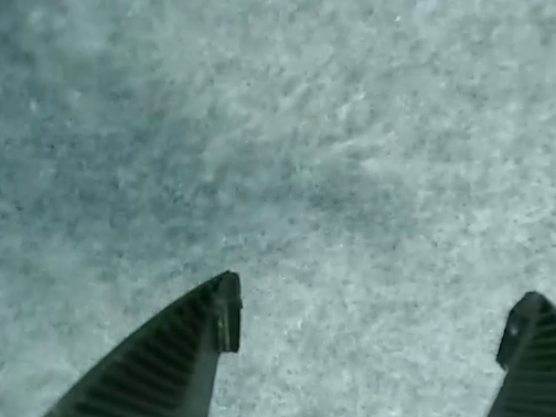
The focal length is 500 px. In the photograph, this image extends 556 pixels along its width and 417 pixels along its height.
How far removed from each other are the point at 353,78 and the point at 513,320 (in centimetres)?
7.4

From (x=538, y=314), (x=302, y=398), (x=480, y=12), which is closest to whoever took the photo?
(x=538, y=314)

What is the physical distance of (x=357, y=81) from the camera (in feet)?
0.453

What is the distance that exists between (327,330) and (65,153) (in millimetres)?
93

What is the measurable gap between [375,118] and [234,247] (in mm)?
55

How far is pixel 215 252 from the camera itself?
148 mm

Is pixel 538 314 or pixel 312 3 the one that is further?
pixel 312 3

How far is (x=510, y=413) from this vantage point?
84 mm

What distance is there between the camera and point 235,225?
0.146 m

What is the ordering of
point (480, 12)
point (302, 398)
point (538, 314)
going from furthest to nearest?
point (302, 398) → point (480, 12) → point (538, 314)

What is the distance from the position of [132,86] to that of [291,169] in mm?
50

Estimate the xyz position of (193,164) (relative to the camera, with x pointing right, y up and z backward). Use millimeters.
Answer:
(-24, 13, -143)

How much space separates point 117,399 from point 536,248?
0.121 meters

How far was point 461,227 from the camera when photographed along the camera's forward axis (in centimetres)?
14.5

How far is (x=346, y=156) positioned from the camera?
0.142 meters

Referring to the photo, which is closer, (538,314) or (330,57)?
(538,314)

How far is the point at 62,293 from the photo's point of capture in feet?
0.495

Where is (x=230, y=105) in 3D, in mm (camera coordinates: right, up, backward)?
(-14, 29, -140)

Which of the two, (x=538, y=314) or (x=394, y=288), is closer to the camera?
(x=538, y=314)

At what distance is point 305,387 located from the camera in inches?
6.11

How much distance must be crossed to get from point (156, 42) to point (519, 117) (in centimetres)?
10.3

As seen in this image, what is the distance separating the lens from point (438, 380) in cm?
15.5

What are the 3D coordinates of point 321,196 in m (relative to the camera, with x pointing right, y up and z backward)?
(0.013, 0.003, -0.144)
